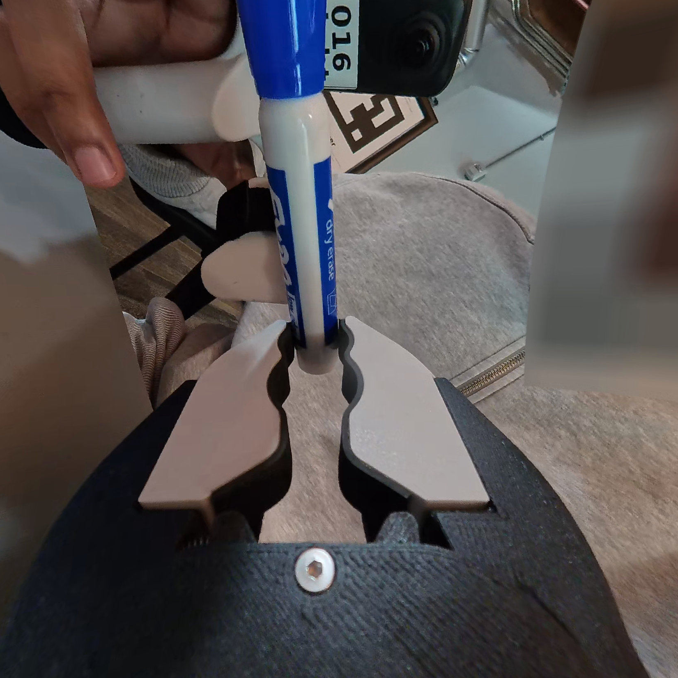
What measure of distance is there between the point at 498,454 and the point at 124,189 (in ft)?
6.52

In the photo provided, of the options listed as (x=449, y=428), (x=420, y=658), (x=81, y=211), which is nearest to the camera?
(x=420, y=658)

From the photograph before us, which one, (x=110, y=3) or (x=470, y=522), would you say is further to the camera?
(x=110, y=3)

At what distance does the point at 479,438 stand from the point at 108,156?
0.478 feet

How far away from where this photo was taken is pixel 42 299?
14.1cm

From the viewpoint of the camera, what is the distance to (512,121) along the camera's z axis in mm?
2689

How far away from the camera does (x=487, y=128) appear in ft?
8.93

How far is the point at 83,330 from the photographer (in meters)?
0.15

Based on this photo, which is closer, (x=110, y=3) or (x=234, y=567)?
(x=234, y=567)

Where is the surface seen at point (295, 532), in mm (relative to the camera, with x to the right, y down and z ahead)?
(-31, 133, 221)

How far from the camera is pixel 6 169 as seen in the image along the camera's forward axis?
16.0cm

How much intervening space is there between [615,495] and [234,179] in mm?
302

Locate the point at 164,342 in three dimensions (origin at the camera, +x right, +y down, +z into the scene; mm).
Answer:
(-168, 4, 305)

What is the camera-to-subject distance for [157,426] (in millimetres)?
76

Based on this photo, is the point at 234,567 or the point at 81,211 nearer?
the point at 234,567

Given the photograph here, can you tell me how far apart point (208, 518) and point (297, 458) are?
194 mm

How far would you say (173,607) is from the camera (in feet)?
0.14

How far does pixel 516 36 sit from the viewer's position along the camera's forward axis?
272.5 cm

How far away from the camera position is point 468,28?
2476 mm

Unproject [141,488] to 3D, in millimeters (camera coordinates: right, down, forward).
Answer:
(-39, 30, 63)

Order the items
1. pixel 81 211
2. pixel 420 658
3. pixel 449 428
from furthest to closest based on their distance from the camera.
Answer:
pixel 81 211 > pixel 449 428 > pixel 420 658

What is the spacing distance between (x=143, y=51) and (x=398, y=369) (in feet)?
0.49

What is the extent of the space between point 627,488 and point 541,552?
23.7 cm
